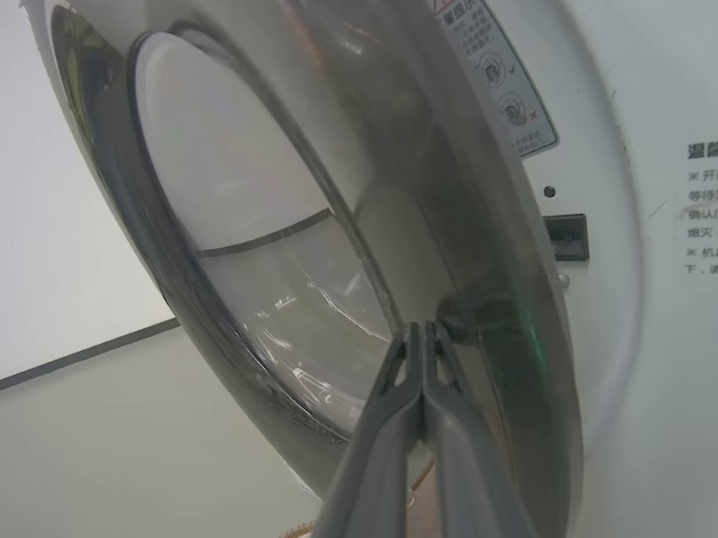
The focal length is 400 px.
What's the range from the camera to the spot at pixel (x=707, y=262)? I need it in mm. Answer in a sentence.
The camera sees the spot at pixel (x=707, y=262) at a depth of 107mm.
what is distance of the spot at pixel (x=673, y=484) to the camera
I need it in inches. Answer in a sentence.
The estimated depth of the spot at pixel (x=673, y=484) from the camera is 6.0in.
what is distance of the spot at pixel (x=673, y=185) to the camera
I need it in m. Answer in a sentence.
In camera coordinates, the spot at pixel (x=673, y=185) has a depth of 0.105m.
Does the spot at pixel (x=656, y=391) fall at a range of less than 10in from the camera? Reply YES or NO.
YES
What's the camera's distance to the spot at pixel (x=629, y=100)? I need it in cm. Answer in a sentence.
From the lens, the spot at pixel (x=629, y=100) is about 10.4cm away.
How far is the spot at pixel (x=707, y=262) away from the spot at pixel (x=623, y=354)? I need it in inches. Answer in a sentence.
A string stretched from the spot at pixel (x=707, y=262) to the spot at pixel (x=623, y=354) would measure 2.0in.
